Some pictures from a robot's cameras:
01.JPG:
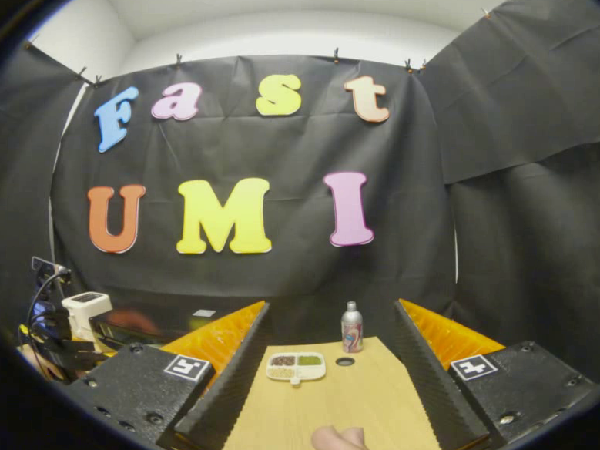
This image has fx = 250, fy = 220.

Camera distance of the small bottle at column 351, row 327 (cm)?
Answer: 70.1 cm
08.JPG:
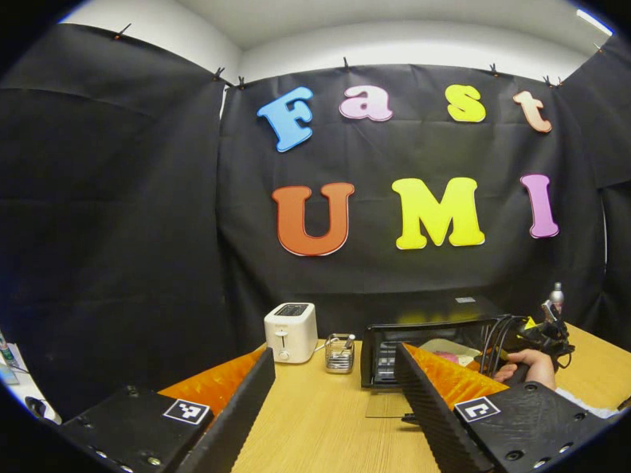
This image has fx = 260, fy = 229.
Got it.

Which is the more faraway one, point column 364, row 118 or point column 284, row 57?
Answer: Point column 284, row 57
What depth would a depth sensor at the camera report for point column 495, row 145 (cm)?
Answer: 86.9 cm
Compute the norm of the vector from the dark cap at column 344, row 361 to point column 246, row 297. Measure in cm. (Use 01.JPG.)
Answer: 44.3 cm
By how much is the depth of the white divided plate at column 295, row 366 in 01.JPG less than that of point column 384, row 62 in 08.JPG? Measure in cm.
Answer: 40.6 cm
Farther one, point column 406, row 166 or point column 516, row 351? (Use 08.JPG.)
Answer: Point column 406, row 166
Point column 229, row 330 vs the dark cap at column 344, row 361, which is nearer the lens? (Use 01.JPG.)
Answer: Point column 229, row 330
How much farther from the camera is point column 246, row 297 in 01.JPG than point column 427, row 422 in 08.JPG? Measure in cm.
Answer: 81.8 cm
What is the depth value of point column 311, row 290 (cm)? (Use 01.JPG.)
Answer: 92.5 cm
